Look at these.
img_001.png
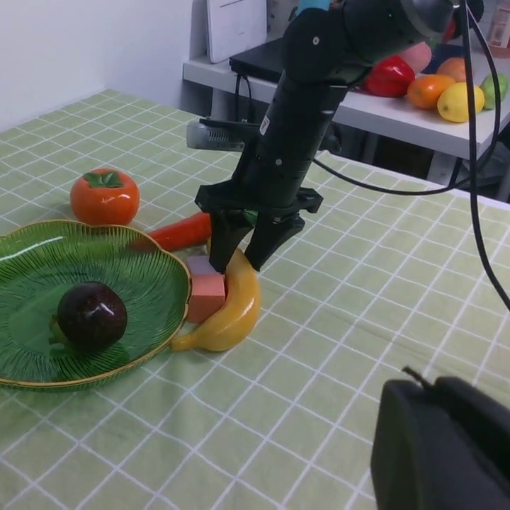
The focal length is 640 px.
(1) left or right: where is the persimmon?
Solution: left
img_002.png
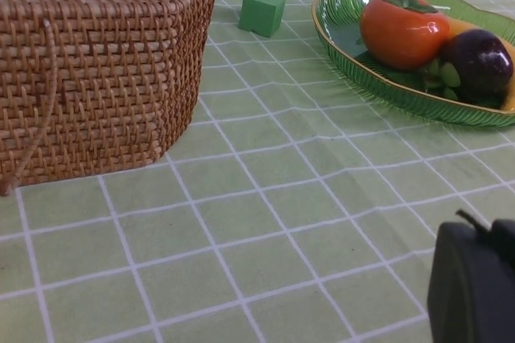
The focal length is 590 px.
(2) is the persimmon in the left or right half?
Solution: right
